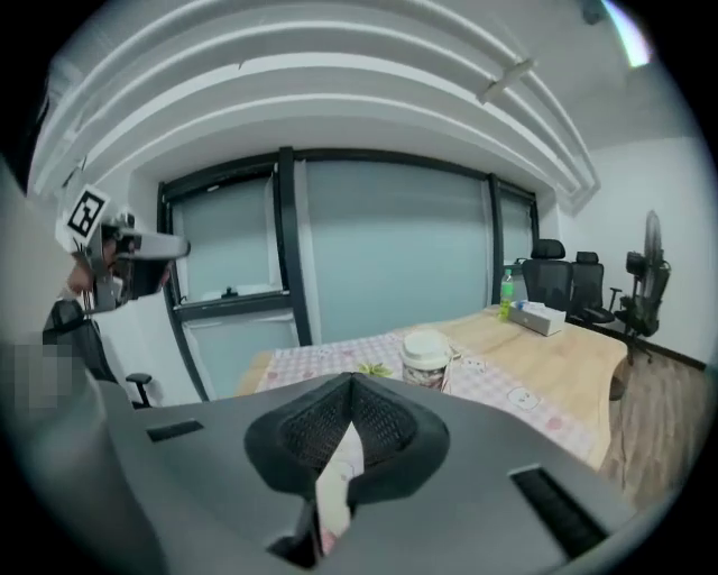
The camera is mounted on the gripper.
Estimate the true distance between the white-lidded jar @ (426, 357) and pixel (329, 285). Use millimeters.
880
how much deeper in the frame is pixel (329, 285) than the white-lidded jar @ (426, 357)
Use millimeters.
823
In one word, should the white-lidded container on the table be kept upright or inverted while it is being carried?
Upright
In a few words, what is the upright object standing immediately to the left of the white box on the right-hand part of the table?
A green bottle
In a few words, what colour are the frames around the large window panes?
Dark grey or black
